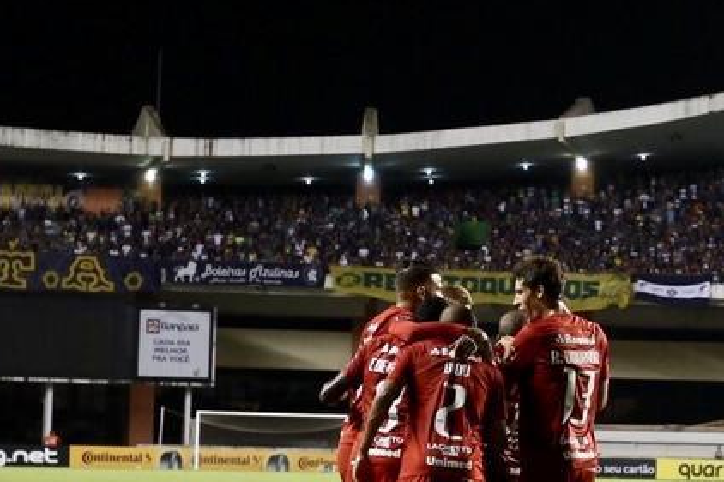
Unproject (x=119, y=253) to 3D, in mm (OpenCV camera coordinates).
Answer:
(-8917, 445, 69752)

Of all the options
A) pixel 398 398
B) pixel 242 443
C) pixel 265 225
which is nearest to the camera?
pixel 398 398

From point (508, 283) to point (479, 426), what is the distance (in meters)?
56.3

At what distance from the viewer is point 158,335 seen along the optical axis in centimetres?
6480

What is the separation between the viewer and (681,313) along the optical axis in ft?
234

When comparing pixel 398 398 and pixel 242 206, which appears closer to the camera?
pixel 398 398

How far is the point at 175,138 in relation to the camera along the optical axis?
256 feet

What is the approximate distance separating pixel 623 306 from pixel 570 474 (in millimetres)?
57020

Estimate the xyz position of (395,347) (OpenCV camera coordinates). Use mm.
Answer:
(181, 573, 10108)

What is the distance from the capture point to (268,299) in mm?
70911

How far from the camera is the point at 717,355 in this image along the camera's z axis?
73007 millimetres

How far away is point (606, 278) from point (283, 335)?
13.9 m

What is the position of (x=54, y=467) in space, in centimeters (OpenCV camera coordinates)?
(-920, 678, 5679)

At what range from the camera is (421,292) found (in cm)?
1041

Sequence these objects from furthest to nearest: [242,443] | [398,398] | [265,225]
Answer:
1. [265,225]
2. [242,443]
3. [398,398]

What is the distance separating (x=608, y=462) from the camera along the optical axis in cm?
5911

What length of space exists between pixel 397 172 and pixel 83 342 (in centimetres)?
1913

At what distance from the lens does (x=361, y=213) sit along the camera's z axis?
249 feet

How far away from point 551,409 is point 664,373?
6337 centimetres

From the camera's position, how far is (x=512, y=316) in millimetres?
10950

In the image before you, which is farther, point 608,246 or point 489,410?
point 608,246

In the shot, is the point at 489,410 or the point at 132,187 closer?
the point at 489,410

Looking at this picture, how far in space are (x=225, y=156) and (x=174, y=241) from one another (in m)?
4.34
